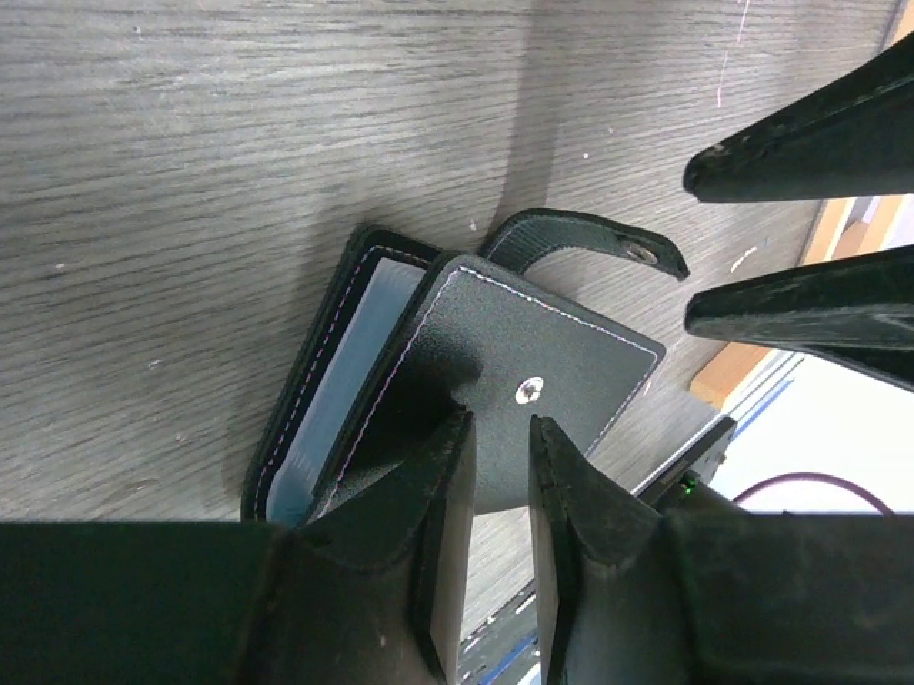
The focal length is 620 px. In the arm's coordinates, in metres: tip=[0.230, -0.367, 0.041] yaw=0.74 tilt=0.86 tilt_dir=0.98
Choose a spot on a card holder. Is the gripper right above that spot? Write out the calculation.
Card holder: at (437, 331)
Going straight down, the gripper lands at: (491, 417)
Gap right in the picture ≈ -0.013 m
Gap up in the picture ≈ 0.033 m
Picture right, in the arm's axes = (cos(yaw), sin(yaw)) = (cos(0.74), sin(0.74)) = (0.738, 0.674)
Picture up, in the arm's axes = (-sin(yaw), cos(yaw)) = (-0.674, 0.738)
Move = gap right * picture right + gap up * picture up = -0.013 * (0.738, 0.674) + 0.033 * (-0.674, 0.738) = (-0.032, 0.016) m
New position = tip + move = (0.230, -0.367) + (-0.032, 0.016) = (0.198, -0.351) m
Length of the move = sqrt((-0.032)^2 + 0.016^2) = 0.036 m
Lined up (within 0.02 m)? 0.036 >= 0.02, so no
